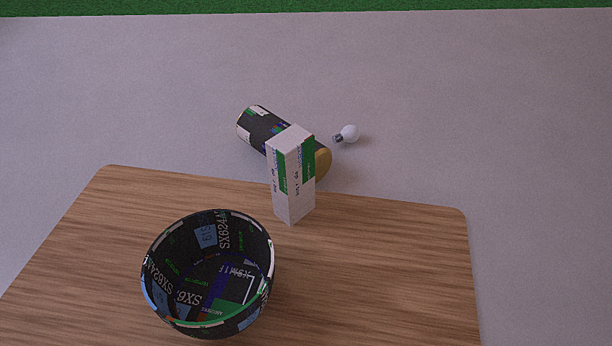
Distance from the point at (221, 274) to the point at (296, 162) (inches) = 5.4
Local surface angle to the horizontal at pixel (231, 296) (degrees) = 0
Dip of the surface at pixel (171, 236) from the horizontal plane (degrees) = 87
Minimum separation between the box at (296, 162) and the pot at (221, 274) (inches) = 1.9
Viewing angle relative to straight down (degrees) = 44
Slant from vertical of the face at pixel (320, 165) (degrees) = 0
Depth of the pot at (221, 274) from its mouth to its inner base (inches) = 2.4
